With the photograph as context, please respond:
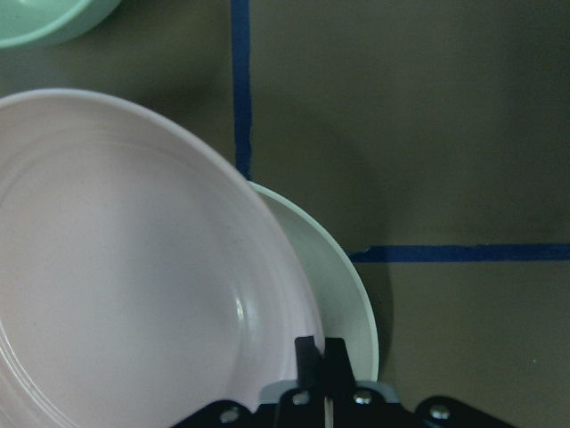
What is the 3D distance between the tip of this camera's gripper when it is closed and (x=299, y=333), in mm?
15

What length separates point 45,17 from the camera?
0.203m

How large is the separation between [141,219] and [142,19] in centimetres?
10.9

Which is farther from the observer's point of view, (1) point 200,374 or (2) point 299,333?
(1) point 200,374

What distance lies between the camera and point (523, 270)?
223 mm

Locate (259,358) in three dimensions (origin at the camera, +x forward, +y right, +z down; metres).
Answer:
(0.183, -0.013, 0.064)

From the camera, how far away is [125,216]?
0.180 meters

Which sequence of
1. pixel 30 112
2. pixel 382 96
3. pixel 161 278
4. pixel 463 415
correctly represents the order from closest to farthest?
pixel 463 415
pixel 30 112
pixel 161 278
pixel 382 96

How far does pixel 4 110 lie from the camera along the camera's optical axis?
149 millimetres

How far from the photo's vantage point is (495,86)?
209 millimetres

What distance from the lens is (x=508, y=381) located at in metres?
0.235

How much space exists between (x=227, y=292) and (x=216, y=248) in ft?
0.070

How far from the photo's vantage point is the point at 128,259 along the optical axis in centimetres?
18.4

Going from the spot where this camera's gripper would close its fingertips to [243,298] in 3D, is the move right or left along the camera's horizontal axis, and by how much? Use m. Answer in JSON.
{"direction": "left", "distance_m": 0.032}

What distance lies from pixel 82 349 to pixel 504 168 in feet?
0.752

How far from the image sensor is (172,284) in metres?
0.184

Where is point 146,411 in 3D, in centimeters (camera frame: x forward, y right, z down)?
(19.6, -6.8, 9.4)

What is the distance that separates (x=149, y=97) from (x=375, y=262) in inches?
5.96

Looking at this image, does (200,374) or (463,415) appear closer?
(463,415)

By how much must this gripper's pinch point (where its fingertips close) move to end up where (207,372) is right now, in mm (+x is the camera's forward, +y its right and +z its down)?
(30, -49, 15)

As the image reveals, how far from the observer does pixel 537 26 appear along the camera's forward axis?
0.203 metres

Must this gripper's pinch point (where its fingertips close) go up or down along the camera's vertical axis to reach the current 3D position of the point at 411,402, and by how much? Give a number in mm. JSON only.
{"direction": "down", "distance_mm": 52}

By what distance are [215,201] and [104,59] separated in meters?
0.113

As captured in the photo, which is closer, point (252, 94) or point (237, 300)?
point (237, 300)

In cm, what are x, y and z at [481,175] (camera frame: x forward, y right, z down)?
(21.6, 10.1, -2.0)

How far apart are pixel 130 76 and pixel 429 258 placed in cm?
18.8

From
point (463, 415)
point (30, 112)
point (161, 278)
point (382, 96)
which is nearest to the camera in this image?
point (463, 415)
